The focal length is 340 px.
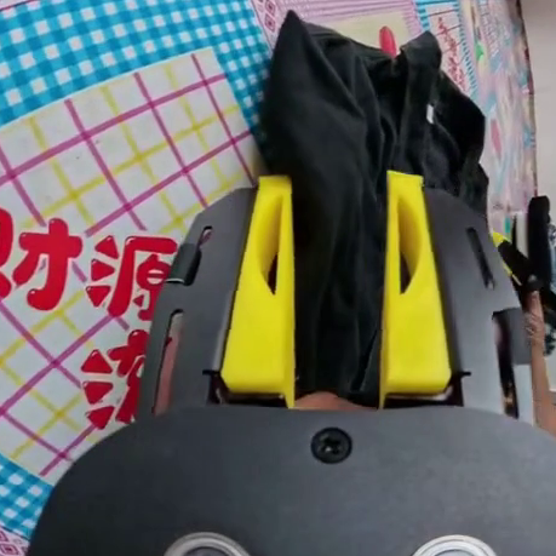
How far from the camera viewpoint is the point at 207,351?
7.8 centimetres

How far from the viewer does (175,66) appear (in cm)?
11.8

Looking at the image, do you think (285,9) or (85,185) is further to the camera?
(285,9)

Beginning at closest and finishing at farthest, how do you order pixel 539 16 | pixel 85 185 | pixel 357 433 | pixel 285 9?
pixel 357 433
pixel 85 185
pixel 285 9
pixel 539 16

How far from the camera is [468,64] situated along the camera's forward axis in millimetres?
438

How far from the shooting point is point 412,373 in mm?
68

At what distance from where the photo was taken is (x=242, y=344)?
78 millimetres

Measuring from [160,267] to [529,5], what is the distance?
2.197 meters

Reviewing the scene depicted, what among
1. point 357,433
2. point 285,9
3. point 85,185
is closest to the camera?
point 357,433

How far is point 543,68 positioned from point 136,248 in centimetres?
194.9

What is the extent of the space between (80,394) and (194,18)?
0.157 metres

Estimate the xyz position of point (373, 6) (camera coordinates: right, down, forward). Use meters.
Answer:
(0.075, -0.226, 0.217)

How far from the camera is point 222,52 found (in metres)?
0.131

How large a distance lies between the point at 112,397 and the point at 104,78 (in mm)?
118

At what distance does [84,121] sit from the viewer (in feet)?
0.332

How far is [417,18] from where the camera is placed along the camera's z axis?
0.924ft

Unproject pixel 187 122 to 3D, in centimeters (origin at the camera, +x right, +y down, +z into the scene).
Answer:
(-4.0, -6.1, 12.9)

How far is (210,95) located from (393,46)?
213 millimetres

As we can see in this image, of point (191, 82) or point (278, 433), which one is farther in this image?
point (191, 82)

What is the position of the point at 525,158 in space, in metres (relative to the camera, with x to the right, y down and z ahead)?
(1.027, -0.453, 1.103)

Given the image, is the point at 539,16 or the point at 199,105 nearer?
the point at 199,105

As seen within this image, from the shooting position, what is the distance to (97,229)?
4.48 inches

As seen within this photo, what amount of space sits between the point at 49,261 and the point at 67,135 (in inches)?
1.65
